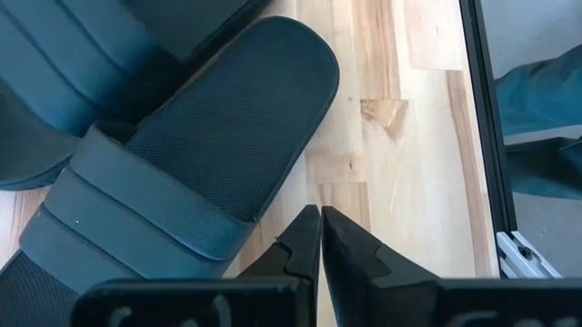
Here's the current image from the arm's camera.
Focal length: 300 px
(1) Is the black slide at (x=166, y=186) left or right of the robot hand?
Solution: left
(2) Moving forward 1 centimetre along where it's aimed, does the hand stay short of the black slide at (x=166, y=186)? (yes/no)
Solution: yes
